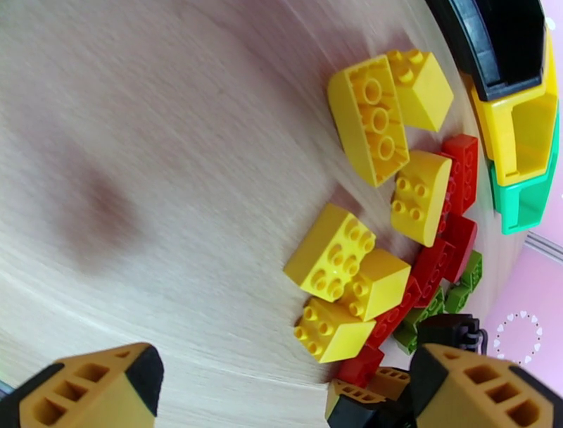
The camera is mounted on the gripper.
width of the yellow brick seen at 329,255 (inches)? Digits only. -> 1.5
please estimate depth for the yellow brick seen at 329,255
In inches, please. Digits only. -> 6.1
How far from the camera would you say the red lego seen at 388,322 is (inches)? Digits only. -> 8.6
